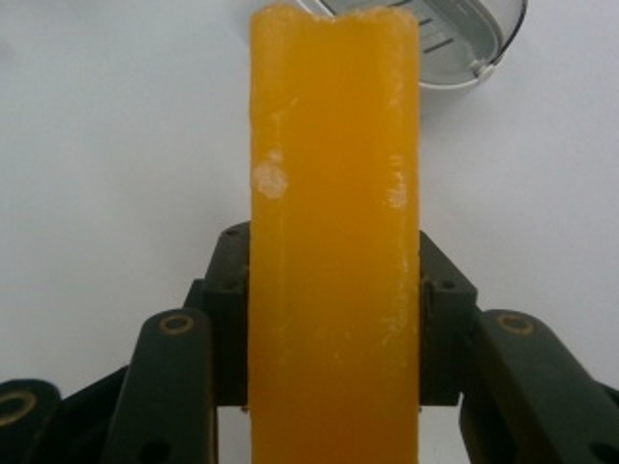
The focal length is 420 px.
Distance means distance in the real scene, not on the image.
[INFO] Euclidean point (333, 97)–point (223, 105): 17.4 cm
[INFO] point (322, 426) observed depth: 7.5 cm
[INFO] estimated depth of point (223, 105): 23.4 cm
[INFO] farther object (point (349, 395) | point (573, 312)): Point (573, 312)
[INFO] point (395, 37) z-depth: 7.6 cm
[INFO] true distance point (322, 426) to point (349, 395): 0.7 cm
